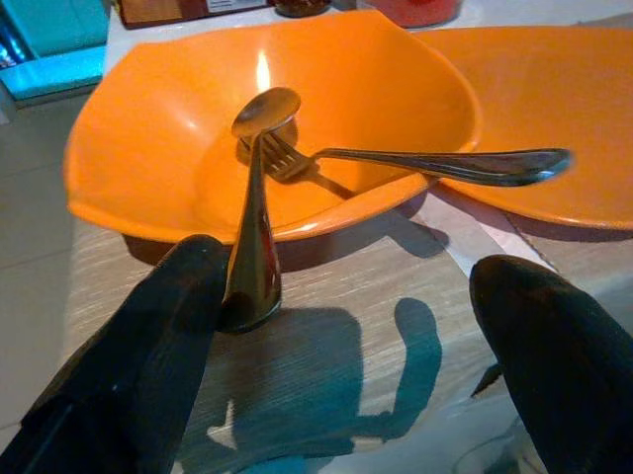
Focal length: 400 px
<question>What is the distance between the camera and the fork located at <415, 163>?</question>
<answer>It's 137 mm away.</answer>
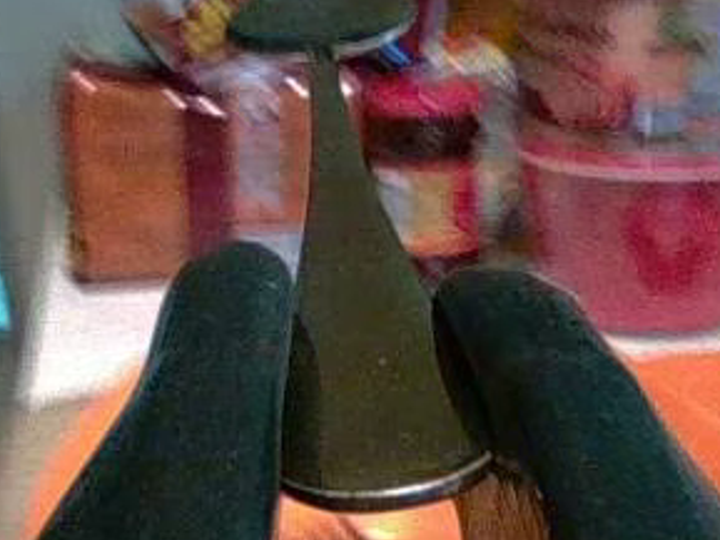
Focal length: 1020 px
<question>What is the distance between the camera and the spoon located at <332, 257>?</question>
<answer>It's 118 mm away.</answer>
